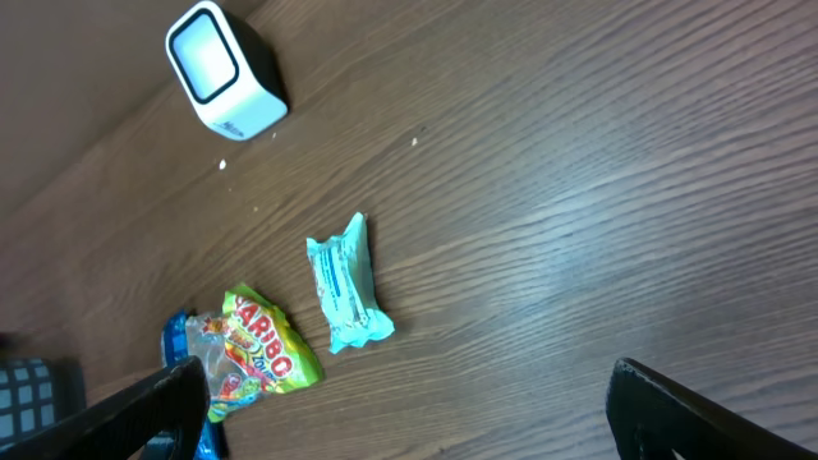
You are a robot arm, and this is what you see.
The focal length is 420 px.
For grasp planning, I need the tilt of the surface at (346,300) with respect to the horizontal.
2 deg

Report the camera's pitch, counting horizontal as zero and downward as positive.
63 deg

